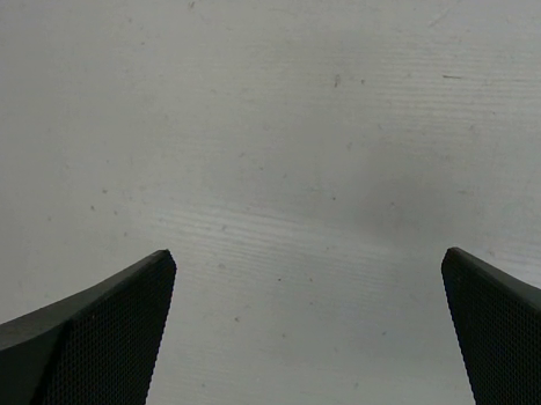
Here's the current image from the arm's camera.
The spot at pixel [197, 375] sits 310mm from the camera.
In terms of distance to the camera, between the spot at pixel [144, 376] and the spot at pixel [121, 26] the larger belongs to the spot at pixel [121, 26].
By my estimate, the spot at pixel [333, 88] is 259mm from the camera.
The spot at pixel [333, 88] lies at a distance from the spot at pixel [197, 375] of about 206mm.
The distance between the lens and the spot at pixel [324, 384] is 283mm.
The depth of the spot at pixel [473, 52] is 233mm.
Measured from the camera, the spot at pixel [421, 36] is 241mm away.
The spot at pixel [473, 52] and the spot at pixel [144, 376] sit about 219mm from each other.
